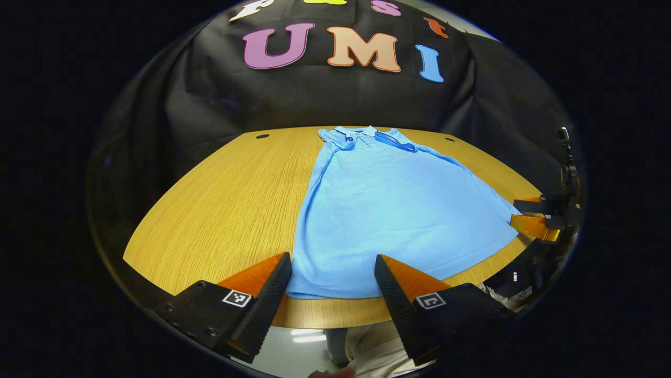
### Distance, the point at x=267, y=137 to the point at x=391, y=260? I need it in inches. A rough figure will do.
approximately 24 inches

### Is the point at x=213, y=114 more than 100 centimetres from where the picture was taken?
no

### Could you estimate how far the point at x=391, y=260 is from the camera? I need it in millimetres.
approximately 133 millimetres

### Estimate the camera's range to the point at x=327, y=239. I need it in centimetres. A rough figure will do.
approximately 18 centimetres

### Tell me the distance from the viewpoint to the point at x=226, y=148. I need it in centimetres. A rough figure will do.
approximately 47 centimetres

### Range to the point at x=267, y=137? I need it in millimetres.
approximately 554 millimetres

